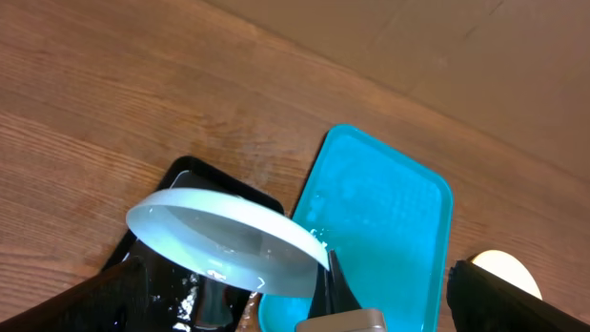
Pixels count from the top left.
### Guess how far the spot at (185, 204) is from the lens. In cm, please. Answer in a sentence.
It's roughly 22 cm from the lens.

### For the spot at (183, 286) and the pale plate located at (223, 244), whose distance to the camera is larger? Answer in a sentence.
The spot at (183, 286) is the more distant one.

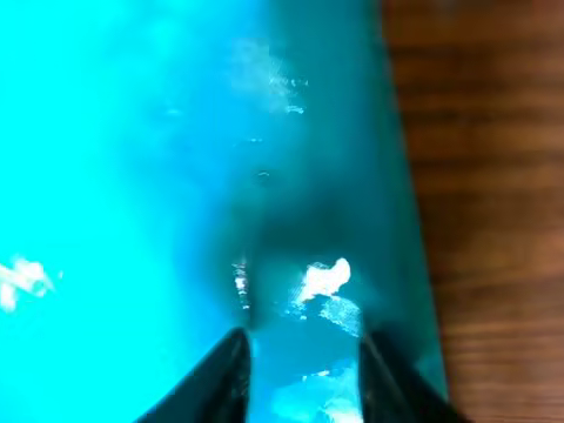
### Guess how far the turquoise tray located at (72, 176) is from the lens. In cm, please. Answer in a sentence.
It's roughly 8 cm from the lens.

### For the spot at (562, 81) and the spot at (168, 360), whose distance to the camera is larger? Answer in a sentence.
The spot at (168, 360) is the more distant one.

